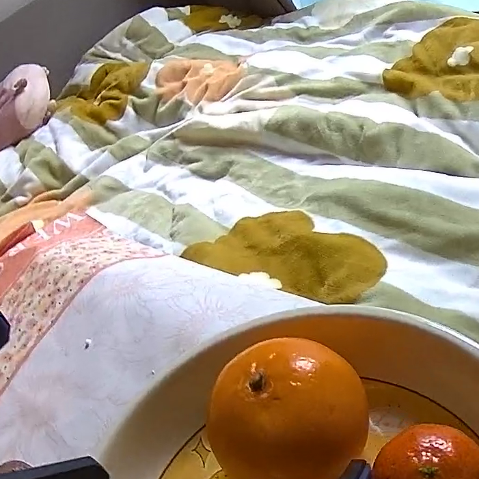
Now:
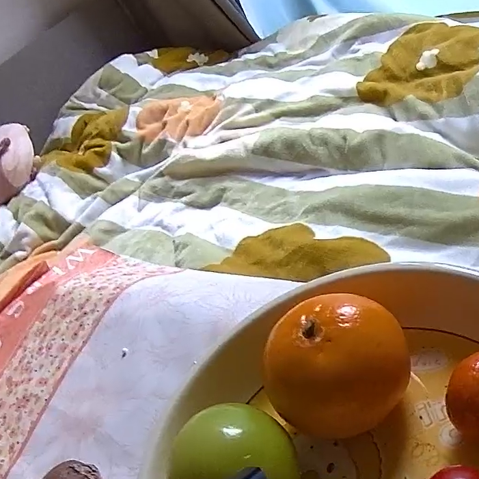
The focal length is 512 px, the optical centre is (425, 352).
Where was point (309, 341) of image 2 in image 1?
[255, 395]
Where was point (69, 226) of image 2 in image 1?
[73, 177]
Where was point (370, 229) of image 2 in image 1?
[371, 229]
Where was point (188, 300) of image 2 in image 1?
[159, 296]
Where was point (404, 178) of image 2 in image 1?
[415, 180]
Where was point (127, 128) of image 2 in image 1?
[146, 84]
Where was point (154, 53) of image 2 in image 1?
[187, 10]
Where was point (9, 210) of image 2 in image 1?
[17, 153]
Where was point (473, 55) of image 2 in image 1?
out of view
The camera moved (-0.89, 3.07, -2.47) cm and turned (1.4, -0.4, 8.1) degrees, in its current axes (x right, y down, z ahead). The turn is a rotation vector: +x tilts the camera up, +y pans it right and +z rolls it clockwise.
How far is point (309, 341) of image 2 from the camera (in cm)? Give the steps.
Match in image 1: (255, 395)
Lens distortion: too large to triangulate
Estimated depth ~ 18.6 cm
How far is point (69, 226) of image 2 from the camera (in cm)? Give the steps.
Match in image 1: (73, 177)
Lens distortion: too large to triangulate
Estimated depth ~ 83.7 cm
